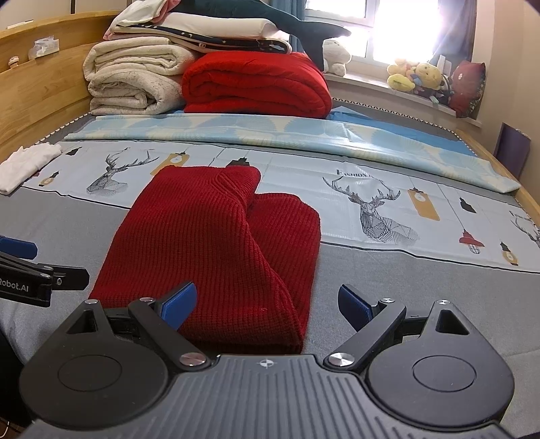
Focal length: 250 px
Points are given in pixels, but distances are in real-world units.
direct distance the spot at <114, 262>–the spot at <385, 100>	143.9 cm.
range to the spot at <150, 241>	26.9 cm.
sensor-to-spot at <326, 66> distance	118.9 cm.
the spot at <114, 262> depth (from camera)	26.4 cm.
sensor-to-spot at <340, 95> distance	122.8 cm.
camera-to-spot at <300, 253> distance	28.8 cm.
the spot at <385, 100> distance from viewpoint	117.0 cm.
